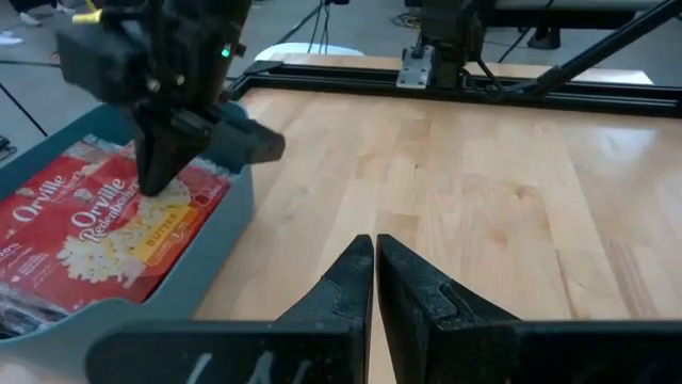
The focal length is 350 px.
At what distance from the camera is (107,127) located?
1.270ft

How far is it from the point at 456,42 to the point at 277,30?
331.3cm

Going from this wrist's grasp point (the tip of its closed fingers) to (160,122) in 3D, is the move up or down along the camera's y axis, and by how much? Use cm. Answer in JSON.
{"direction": "up", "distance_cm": 7.3}

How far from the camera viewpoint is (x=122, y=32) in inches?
8.56

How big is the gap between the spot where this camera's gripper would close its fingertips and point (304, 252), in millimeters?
273

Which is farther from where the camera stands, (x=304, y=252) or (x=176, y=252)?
(x=304, y=252)

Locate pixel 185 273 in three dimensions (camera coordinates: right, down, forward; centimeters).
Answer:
(-13.2, 6.5, 28.8)

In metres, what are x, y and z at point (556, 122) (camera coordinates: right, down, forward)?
(0.333, -0.115, 0.535)

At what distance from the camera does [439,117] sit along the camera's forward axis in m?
0.561

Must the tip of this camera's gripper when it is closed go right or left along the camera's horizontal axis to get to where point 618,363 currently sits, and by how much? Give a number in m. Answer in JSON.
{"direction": "right", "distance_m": 0.019}

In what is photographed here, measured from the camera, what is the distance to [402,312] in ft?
0.249

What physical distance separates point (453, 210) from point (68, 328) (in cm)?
36.1

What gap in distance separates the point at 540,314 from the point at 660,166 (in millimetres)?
309

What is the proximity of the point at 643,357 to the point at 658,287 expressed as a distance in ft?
1.298

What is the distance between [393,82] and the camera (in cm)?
62.5

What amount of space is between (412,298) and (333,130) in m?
0.498

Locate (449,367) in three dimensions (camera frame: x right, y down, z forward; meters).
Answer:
(0.016, 0.026, 0.052)

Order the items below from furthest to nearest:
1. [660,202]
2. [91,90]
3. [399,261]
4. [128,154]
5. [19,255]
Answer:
1. [660,202]
2. [128,154]
3. [19,255]
4. [91,90]
5. [399,261]

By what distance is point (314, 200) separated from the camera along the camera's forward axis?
43.4 centimetres

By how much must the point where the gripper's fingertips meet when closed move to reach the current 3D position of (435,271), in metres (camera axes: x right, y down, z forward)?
(0.011, -0.002, -0.031)

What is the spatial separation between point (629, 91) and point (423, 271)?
68.2 centimetres

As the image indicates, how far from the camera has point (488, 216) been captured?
1.307ft

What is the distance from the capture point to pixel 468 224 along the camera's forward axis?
391 mm

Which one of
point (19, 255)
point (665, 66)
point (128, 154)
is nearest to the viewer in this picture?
point (19, 255)

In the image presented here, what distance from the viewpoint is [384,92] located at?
618 mm

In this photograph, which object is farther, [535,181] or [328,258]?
[535,181]

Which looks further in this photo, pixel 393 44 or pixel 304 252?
pixel 393 44
